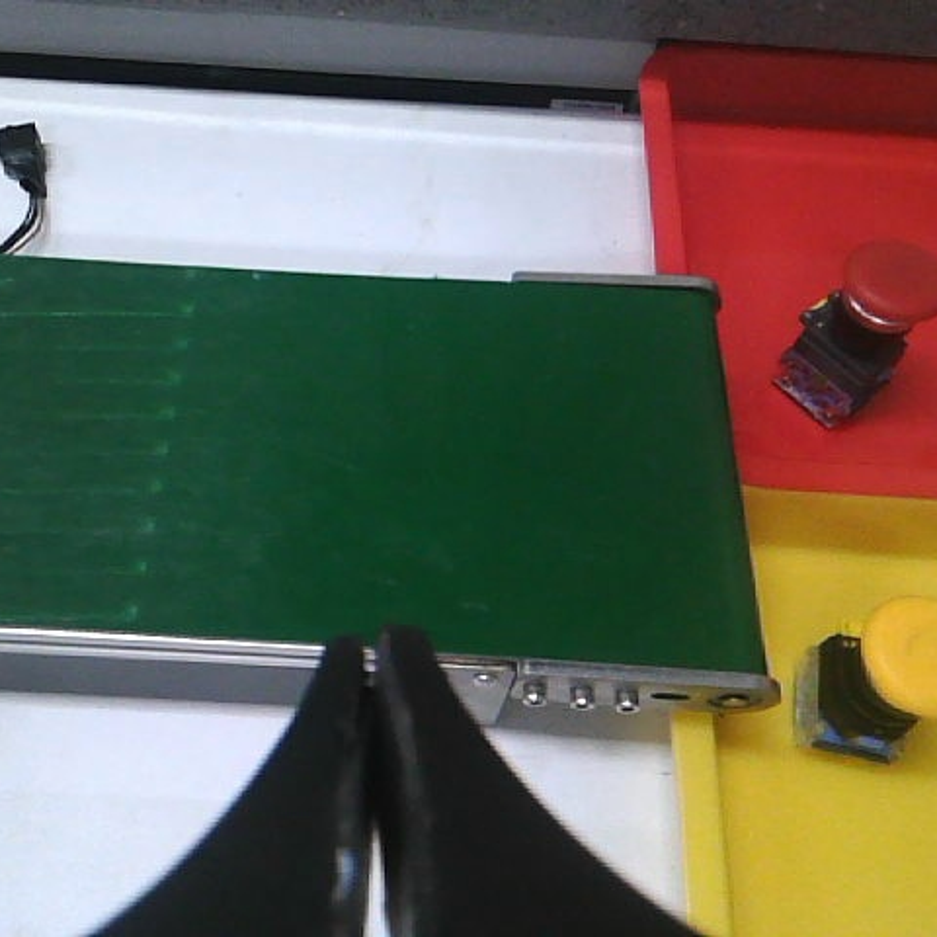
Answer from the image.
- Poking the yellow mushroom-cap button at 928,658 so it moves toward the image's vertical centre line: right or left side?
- right
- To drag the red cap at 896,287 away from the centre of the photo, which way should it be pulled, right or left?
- right
